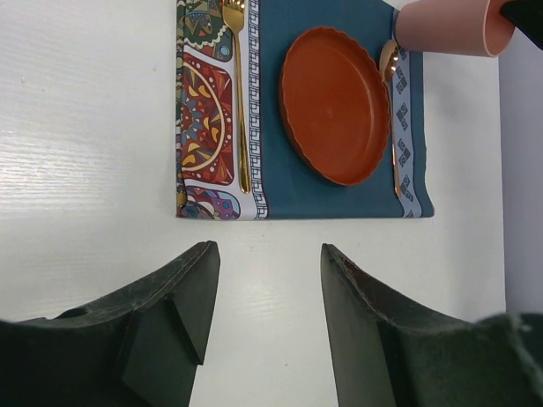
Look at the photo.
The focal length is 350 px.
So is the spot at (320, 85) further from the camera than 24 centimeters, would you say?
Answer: yep
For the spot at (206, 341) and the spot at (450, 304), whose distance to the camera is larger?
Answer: the spot at (450, 304)
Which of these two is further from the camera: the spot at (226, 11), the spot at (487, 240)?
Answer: the spot at (487, 240)
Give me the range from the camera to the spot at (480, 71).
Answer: 67.0 centimeters
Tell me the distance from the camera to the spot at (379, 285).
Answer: 9.4 centimeters
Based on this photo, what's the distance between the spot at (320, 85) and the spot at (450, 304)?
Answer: 42.6 centimeters
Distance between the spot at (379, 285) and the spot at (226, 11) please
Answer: 30.9 centimeters
